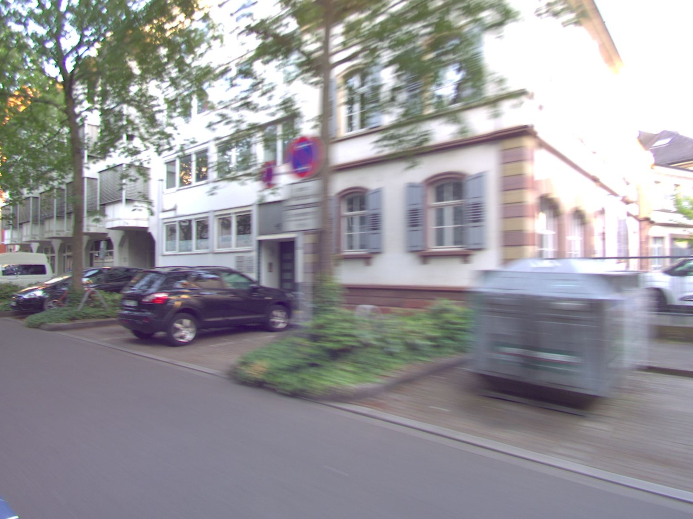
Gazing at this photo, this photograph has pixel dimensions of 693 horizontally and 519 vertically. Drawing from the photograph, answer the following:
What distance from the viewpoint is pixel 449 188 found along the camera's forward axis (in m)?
12.3

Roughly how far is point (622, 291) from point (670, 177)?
3342cm

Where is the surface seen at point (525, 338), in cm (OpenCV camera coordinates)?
(364, 155, 929)

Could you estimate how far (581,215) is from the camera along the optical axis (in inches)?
596

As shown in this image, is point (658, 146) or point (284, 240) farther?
point (658, 146)

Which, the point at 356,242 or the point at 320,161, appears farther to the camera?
the point at 356,242

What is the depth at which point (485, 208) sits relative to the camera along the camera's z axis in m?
10.8

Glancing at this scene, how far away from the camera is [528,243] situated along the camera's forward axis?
33.4 ft

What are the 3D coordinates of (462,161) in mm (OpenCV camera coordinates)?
(2873, -2362, 11224)

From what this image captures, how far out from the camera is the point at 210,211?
18.2 meters

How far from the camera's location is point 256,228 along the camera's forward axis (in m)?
20.0

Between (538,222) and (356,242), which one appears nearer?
(538,222)

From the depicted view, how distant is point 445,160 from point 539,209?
2.52m

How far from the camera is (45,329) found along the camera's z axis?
11263mm

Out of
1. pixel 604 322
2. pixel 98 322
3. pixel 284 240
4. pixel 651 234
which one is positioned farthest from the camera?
pixel 651 234

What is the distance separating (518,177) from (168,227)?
53.5 feet

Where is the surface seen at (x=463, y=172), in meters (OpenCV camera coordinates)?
(2.88, -2.09, 11.22)

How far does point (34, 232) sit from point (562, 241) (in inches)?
1276

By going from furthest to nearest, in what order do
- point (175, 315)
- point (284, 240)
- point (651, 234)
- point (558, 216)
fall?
point (651, 234) → point (284, 240) → point (558, 216) → point (175, 315)

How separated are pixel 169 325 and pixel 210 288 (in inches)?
48.6

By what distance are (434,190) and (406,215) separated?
97 cm

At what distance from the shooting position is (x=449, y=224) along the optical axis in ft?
38.0

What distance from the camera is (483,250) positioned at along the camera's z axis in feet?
35.7
